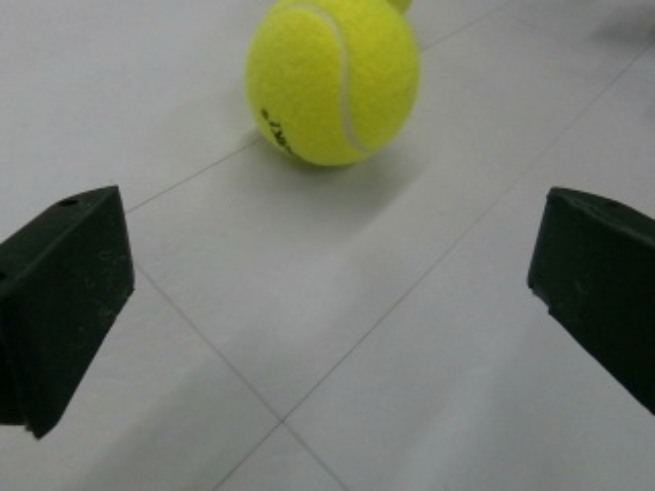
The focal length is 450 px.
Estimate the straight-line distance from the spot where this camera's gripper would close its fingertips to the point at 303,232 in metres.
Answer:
0.059

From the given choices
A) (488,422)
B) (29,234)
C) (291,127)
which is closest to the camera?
(29,234)

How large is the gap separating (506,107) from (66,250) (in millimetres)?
234

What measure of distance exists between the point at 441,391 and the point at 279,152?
114 millimetres

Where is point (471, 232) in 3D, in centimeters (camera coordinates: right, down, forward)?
(5.8, -0.5, 18.2)

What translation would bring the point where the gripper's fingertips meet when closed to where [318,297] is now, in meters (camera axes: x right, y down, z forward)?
(-0.002, 0.022, 0.042)

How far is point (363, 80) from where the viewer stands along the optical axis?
14.5cm

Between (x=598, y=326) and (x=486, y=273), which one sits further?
(x=486, y=273)

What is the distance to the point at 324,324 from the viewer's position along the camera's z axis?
0.472 ft

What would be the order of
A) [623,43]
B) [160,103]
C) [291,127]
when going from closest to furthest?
[291,127] → [160,103] → [623,43]

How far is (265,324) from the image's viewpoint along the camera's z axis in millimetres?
140

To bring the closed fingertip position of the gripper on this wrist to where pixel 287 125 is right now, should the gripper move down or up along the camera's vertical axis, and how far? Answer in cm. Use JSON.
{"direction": "up", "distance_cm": 3.8}

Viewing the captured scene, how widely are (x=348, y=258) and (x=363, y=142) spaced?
1.66 inches

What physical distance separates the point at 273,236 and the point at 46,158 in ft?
0.311

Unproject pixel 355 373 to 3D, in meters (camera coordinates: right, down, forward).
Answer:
(0.008, 0.039, 0.136)

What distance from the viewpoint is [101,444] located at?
0.110 metres

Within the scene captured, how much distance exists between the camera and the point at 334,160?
0.170 m

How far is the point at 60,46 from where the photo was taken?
214 millimetres

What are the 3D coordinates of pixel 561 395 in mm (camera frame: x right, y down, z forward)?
(74, 48, 144)

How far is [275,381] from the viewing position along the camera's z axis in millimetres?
129

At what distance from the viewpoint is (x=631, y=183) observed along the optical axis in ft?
0.725

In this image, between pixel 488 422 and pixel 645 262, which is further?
pixel 488 422

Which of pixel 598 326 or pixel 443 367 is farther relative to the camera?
pixel 443 367

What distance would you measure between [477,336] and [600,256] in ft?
0.257

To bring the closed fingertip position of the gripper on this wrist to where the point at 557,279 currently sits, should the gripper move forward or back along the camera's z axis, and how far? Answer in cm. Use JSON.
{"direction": "back", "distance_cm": 1.9}

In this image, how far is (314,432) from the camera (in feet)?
0.402

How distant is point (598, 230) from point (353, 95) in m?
0.090
